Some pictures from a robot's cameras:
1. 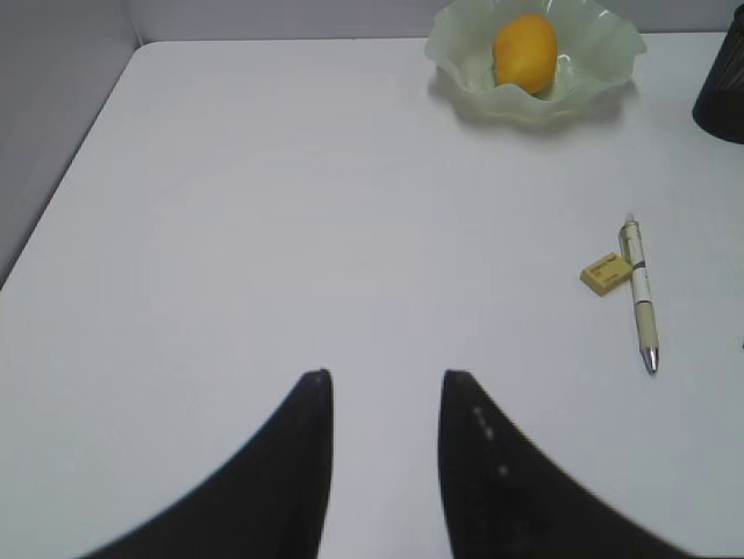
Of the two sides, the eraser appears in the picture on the right.
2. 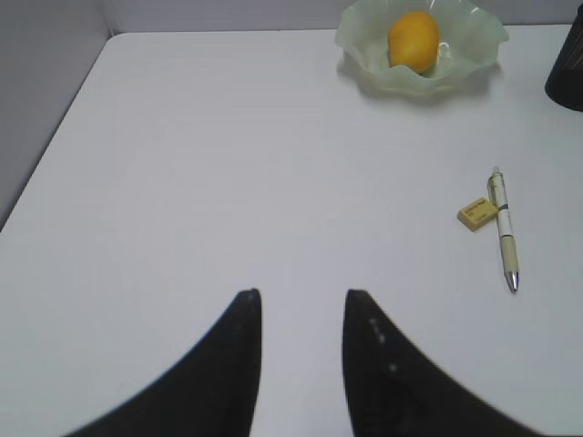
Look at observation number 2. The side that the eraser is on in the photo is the right.
